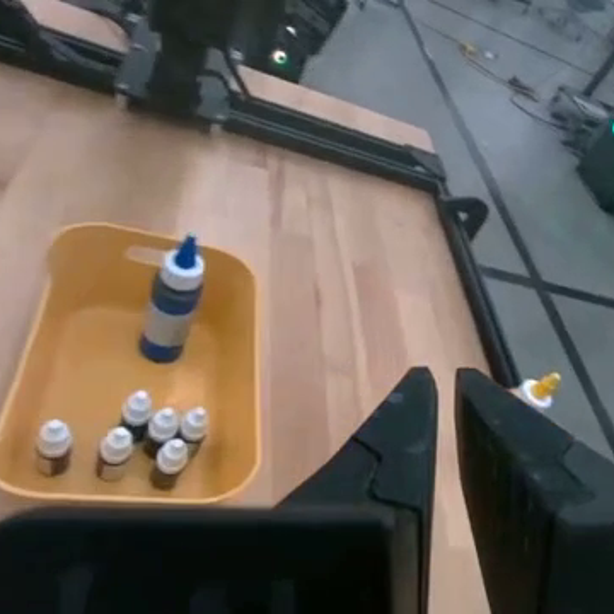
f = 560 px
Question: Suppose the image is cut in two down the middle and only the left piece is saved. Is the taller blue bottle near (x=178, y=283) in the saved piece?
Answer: yes

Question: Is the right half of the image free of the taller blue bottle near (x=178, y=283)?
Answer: yes

